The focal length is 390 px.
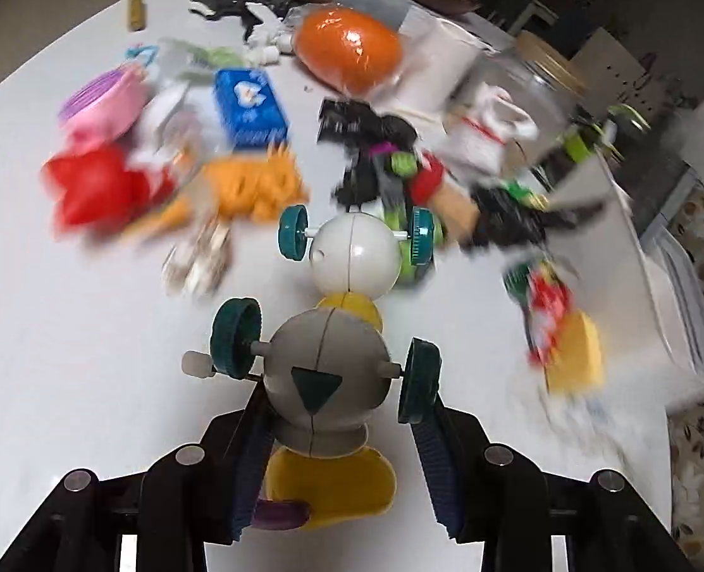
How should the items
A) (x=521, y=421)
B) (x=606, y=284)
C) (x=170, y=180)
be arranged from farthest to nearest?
(x=606, y=284)
(x=521, y=421)
(x=170, y=180)

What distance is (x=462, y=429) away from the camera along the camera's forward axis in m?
0.084

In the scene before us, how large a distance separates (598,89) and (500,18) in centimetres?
227.5

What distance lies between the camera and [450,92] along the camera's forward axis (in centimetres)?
37.3

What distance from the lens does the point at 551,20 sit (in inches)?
134.61

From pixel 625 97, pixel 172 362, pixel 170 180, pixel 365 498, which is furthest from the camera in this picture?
pixel 625 97

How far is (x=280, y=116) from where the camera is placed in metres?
0.242

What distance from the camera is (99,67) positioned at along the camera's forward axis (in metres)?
0.229

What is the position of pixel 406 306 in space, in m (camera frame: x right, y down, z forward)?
(0.032, 0.012, 0.231)

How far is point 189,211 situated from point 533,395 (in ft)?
0.799

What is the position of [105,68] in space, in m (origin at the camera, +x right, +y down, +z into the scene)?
(-0.198, -0.177, 0.231)

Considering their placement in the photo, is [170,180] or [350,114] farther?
[350,114]

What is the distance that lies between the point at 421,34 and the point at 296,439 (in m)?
0.400

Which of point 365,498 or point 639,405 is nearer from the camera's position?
point 365,498

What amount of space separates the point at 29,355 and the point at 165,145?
134 mm

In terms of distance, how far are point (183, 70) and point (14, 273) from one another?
7.15 inches

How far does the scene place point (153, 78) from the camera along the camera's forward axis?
0.674 ft

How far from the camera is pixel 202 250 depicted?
0.635ft

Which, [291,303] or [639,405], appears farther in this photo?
[639,405]

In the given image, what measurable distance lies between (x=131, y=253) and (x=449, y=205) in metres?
0.209

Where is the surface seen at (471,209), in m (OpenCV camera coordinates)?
(0.087, -0.056, 0.269)

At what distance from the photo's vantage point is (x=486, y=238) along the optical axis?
11.01 inches

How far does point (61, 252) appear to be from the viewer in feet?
0.527
